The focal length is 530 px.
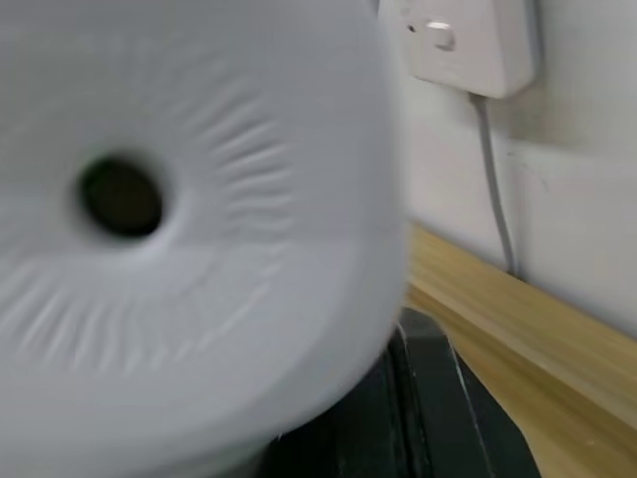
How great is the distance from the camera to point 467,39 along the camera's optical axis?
272 millimetres

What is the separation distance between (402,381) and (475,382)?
0.01 meters

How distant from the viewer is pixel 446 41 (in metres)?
0.28

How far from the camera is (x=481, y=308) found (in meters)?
0.40

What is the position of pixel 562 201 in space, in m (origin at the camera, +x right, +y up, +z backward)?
(0.156, 0.023, -0.332)

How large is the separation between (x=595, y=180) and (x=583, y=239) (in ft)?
0.17

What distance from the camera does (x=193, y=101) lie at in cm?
5.6

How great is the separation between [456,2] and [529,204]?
0.16 m

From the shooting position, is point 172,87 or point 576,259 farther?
point 576,259

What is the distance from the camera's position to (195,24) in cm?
5.3

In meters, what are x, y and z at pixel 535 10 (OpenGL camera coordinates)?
(0.106, 0.111, -0.258)

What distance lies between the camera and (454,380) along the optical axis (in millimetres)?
69

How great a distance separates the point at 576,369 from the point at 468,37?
21.9 cm

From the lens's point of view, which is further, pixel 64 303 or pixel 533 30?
pixel 533 30

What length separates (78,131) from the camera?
0.06m

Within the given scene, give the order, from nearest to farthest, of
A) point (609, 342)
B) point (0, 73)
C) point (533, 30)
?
point (0, 73) → point (533, 30) → point (609, 342)

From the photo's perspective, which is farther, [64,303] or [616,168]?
[616,168]

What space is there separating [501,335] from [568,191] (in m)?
0.12

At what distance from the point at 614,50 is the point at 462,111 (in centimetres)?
12.0

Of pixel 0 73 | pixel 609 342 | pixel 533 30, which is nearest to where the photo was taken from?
pixel 0 73

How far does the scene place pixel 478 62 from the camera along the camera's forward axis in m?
0.28

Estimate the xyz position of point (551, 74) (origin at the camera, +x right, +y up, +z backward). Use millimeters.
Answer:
(123, 86, -278)

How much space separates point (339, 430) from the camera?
0.06 metres
